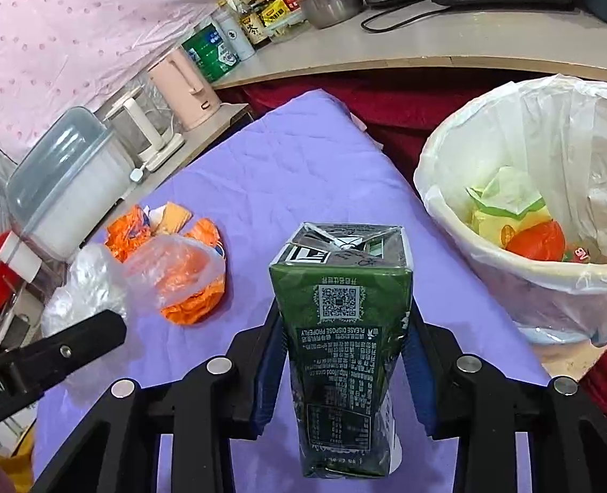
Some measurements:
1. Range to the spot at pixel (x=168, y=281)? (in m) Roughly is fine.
0.19 m
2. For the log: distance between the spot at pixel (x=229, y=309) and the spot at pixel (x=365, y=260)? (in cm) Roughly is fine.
24 cm
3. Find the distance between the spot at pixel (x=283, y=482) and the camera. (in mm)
183 mm
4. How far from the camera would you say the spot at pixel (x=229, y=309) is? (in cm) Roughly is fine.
31 cm
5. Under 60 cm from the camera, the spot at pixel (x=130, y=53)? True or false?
false
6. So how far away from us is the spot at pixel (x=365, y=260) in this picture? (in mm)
95 mm
